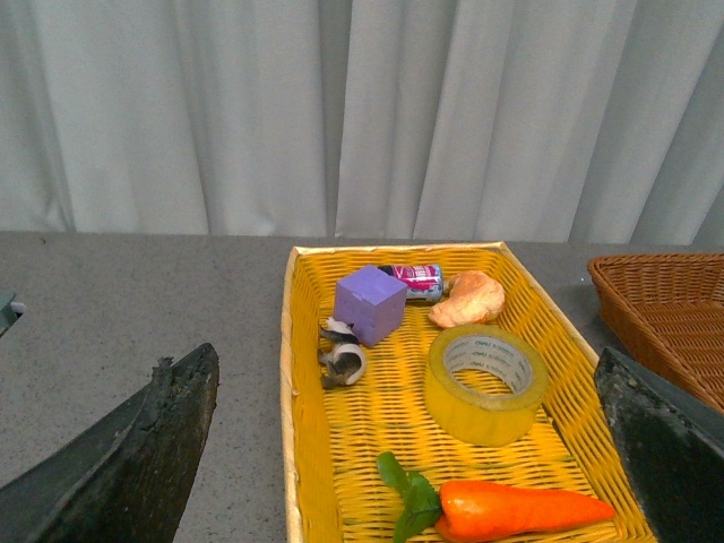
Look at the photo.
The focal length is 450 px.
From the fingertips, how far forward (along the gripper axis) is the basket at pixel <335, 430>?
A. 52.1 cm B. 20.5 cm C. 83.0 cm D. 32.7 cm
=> B
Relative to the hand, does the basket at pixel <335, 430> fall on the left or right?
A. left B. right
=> A
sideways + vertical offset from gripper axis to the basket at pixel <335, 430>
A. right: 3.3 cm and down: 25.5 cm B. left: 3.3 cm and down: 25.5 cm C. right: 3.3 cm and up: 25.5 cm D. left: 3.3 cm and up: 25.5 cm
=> B
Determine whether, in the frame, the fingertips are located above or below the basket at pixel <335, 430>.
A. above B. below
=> A
